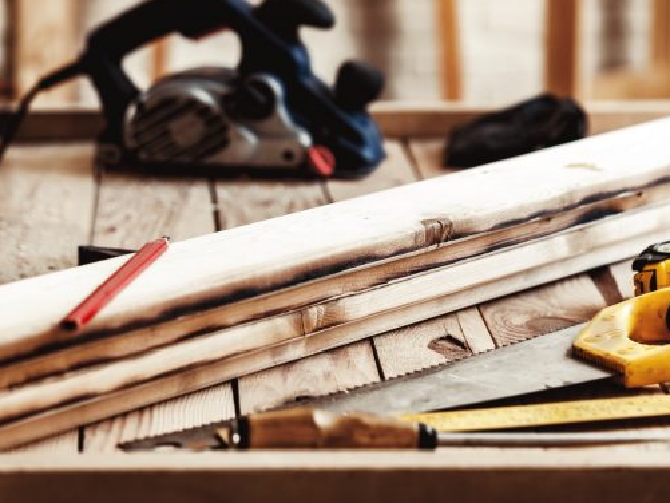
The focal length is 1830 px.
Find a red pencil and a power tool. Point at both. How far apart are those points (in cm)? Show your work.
Red pencil: pixel (115, 284), depth ≈ 124.9 cm
Power tool: pixel (218, 99), depth ≈ 170.5 cm
Offset across the image ≈ 14.9 cm
Depth offset = 170.5 − 124.9 = 45.6 cm
Total distance = √(offset across the image² + depth offset²) = √(14.9² + 45.6²) = 48.0 cm
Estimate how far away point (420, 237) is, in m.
1.361
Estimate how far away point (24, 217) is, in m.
1.596
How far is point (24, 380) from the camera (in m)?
1.194
